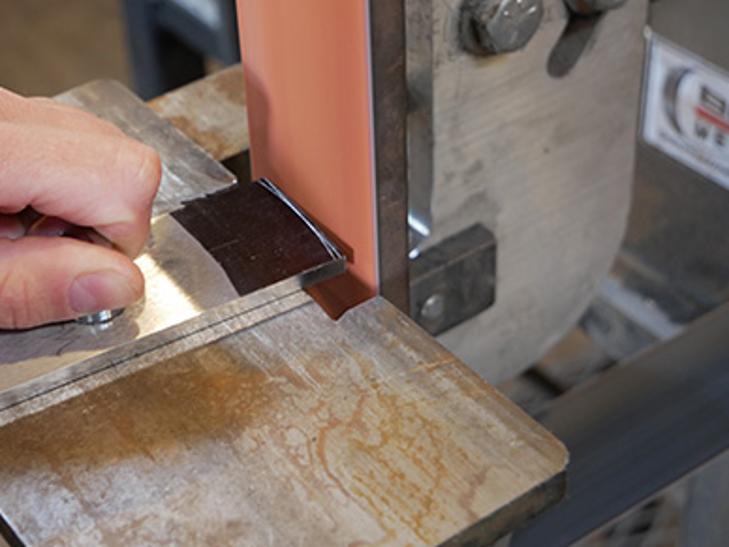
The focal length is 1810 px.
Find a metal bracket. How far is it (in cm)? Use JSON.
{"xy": [453, 279], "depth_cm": 52.0}
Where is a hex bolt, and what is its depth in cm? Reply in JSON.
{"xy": [500, 12], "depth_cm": 47.5}
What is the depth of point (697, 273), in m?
0.660
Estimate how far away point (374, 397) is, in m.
0.441
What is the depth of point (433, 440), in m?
0.429
